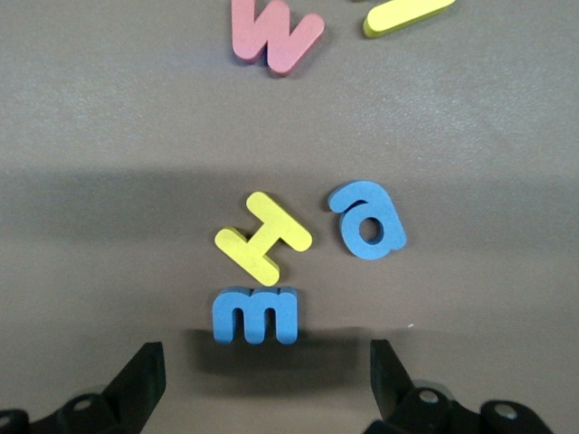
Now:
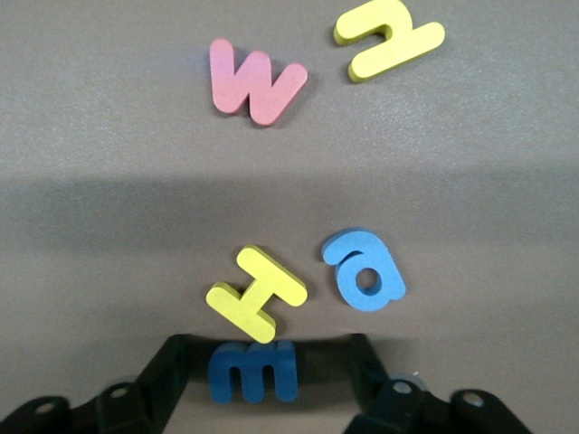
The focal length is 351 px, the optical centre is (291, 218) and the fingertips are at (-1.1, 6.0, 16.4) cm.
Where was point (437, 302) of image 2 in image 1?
[435, 256]
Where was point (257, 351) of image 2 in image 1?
[261, 295]
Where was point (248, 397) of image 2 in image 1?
[249, 338]
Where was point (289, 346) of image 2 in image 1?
[291, 291]
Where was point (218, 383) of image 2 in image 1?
[221, 323]
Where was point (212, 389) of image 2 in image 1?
[215, 329]
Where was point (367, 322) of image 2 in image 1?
[368, 272]
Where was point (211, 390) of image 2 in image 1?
[214, 330]
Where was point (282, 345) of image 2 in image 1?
[285, 290]
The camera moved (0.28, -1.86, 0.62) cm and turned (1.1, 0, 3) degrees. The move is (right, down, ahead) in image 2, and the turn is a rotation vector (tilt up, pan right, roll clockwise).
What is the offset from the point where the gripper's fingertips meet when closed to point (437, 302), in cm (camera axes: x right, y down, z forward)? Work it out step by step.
Match in image 1: (435, 256)
Lens distortion: small
With the camera's turn undone = (435, 256) rotated by (-1.1, 0, -3) degrees = (437, 255)
Disparity in y = 255 - 302 = -47 px
Pixels from centre = 255 - 218 = 37 px
Depth = (focal length * move down - pixels from centre * move ahead) / disparity = (351 * (-1.86) - 37 * 0.62) / (-47) = (-652.86 - 22.94) / (-47) = -675.8 / (-47) = 14.4 cm
Right of the camera = (x - centre x) * depth / focal length = (437 - 291) * 14.4 / 351 = 6.0 cm
Down from the camera = (y - centre y) * depth / focal length = (302 - 218) * 14.4 / 351 = 3.4 cm
From the fingertips = (right, down, depth) - fingertips = (6.0, 3.4, 14.4) - (-1.1, 6.0, 16.4) = (7.1, -2.6, -2.0) cm
Would closing now pinch that exact spot? no
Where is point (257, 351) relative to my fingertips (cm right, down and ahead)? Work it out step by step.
Match in image 1: (261, 295)
Lens distortion: small
With the camera's turn undone = (261, 295) rotated by (-1.1, 0, -3) degrees = (265, 304)
Disparity in y = 304 - 351 = -47 px
Pixels from centre = 304 - 218 = 86 px
Depth = (focal length * move down - pixels from centre * move ahead) / disparity = (351 * (-1.86) - 86 * 0.62) / (-47) = (-652.86 - 53.32) / (-47) = -706.18 / (-47) = 15.0 cm
Right of the camera = (x - centre x) * depth / focal length = (257 - 291) * 15.0 / 351 = -1.5 cm
Down from the camera = (y - centre y) * depth / focal length = (351 - 218) * 15.0 / 351 = 5.7 cm
From the fingertips = (right, down, depth) - fingertips = (-1.5, 5.7, 15.0) - (-1.1, 6.0, 16.4) = (-0.4, -0.3, -1.4) cm
Would closing now pinch that exact spot? yes
